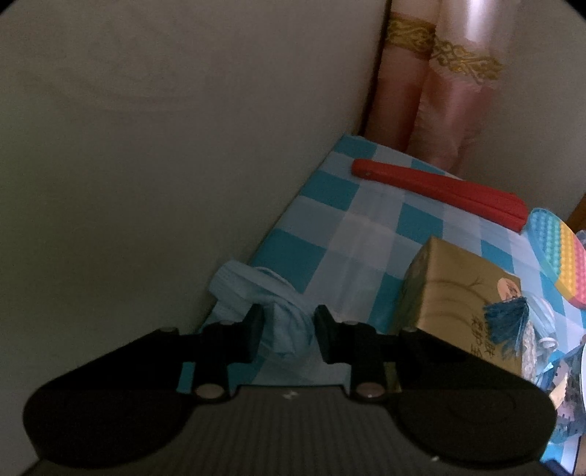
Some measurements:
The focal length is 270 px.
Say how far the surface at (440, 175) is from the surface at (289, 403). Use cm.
roughly 36.1 cm
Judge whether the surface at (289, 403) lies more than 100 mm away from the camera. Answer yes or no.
No
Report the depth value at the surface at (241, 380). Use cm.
16.6 cm, roughly.
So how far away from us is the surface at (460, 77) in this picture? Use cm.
The camera is 29.5 cm from the surface at (460, 77).
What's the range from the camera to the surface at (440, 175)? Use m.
The camera is 0.323 m from the surface at (440, 175).
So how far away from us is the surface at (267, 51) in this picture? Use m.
I'd say 0.124 m.
